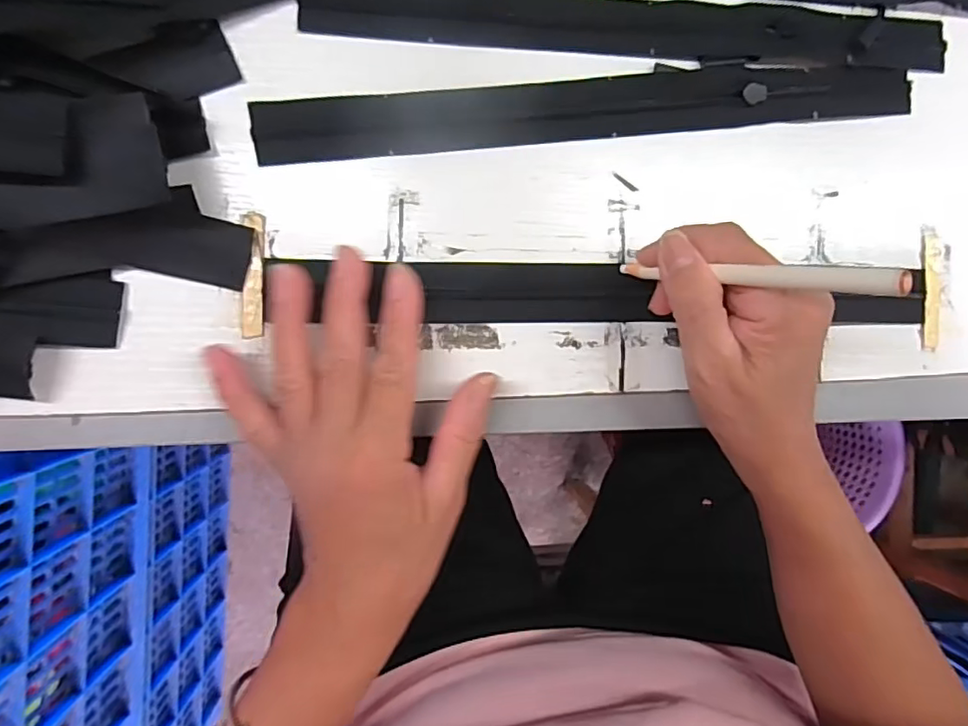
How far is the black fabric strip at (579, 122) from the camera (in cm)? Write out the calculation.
Endpoints: (249, 135), (910, 83)
Physical span ≈ 34.8 cm
Apparent span = √((910 - 249)² + (135 - 83)²) = 663 px
Focal length ≈ 590 px
Depth = focal length · physical span / apparent span = 590 · 34.8 / 663 = 31.0 cm
